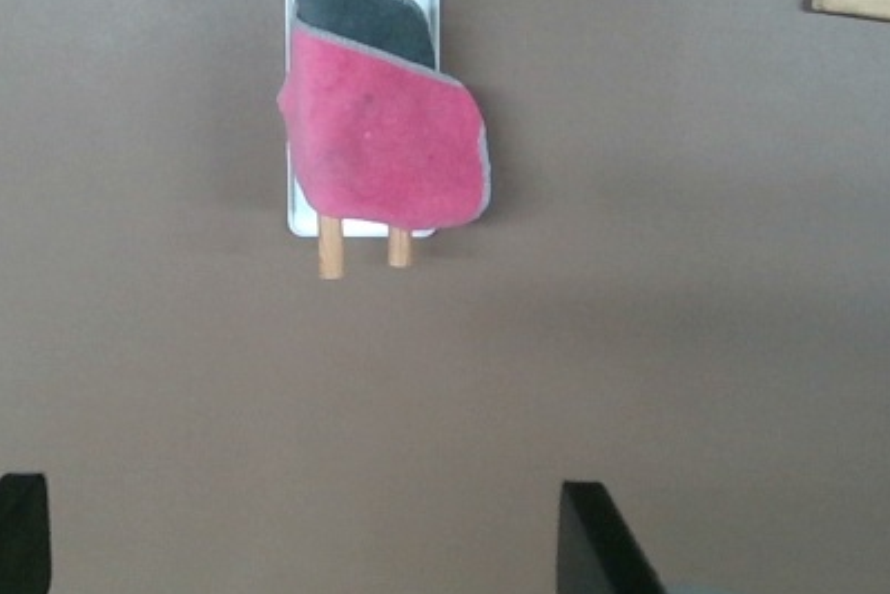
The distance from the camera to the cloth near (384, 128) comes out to 49.7cm.
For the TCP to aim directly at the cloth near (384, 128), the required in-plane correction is 2.3cm to the right and 7.5cm up.
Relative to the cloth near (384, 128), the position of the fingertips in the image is lower.
